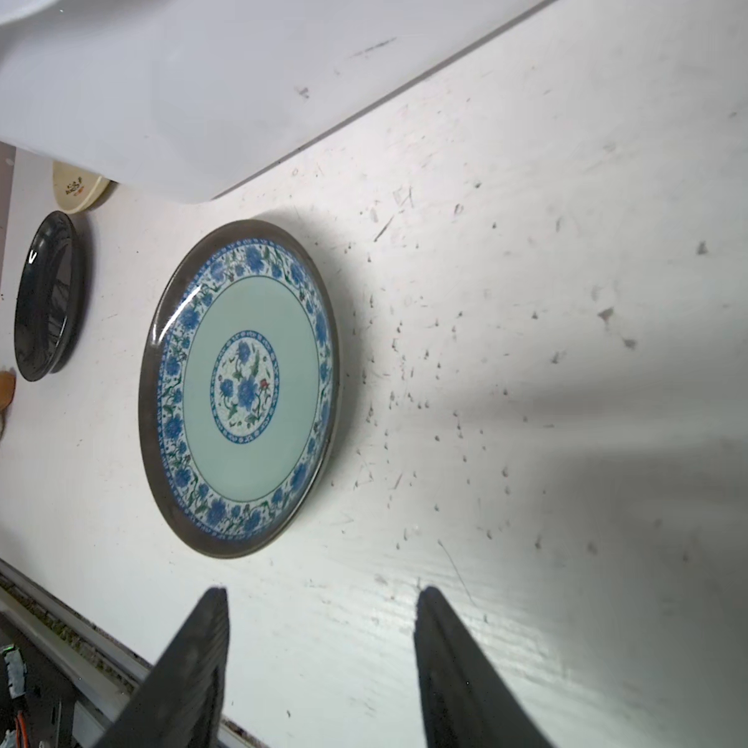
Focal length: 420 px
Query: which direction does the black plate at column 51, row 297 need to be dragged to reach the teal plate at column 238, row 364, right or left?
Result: right
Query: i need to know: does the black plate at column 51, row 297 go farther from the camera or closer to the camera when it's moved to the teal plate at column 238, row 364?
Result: closer
